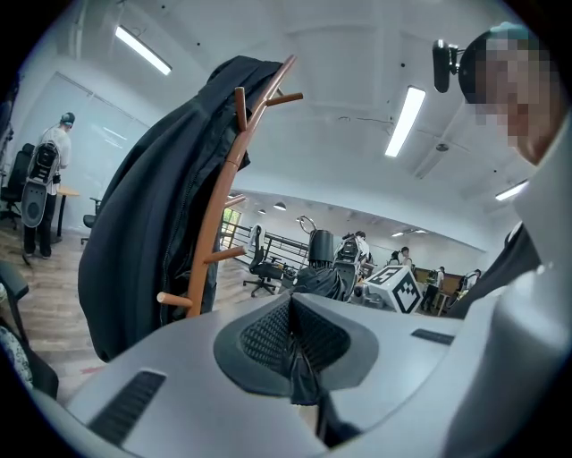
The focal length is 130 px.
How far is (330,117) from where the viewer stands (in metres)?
2.137

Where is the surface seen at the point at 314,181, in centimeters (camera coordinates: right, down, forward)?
(67.7, -121.9, 337.3)

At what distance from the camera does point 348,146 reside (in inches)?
107.91

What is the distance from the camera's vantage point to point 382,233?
12.287 ft

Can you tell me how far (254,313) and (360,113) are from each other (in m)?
3.174

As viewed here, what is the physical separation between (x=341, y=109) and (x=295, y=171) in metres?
1.901

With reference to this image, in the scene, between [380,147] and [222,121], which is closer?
[222,121]

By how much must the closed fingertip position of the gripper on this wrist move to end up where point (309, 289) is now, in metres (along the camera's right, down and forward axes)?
(0.021, 0.030, 0.063)

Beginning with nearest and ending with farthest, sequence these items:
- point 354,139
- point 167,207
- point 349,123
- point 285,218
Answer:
point 167,207 < point 349,123 < point 354,139 < point 285,218

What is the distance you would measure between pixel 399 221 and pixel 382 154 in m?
1.579

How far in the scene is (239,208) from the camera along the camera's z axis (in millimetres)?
4890

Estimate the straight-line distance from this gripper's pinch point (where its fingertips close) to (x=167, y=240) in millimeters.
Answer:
258

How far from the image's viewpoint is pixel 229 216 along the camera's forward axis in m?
4.567

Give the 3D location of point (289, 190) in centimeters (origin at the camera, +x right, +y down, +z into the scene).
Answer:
(2.8, -105.0, 365.6)

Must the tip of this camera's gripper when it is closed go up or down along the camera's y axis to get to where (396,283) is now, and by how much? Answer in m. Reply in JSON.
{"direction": "down", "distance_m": 0.025}

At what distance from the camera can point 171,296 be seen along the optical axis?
17.0cm

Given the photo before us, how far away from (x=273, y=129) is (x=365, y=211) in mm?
3036

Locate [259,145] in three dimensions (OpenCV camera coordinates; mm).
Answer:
(-846, -2460, 3613)

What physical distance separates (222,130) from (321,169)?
3.478 metres

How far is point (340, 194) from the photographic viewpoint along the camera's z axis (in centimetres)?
312.3

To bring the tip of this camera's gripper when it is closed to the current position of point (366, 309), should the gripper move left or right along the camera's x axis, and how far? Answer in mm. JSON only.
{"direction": "right", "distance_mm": 40}

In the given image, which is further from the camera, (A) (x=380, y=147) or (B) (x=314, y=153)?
(B) (x=314, y=153)

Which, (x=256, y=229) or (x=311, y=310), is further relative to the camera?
(x=256, y=229)

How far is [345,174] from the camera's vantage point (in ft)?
10.043

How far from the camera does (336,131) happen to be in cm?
245.8

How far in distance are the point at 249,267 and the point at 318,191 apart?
7.924ft

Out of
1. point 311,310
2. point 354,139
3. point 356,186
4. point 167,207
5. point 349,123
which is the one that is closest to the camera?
point 311,310
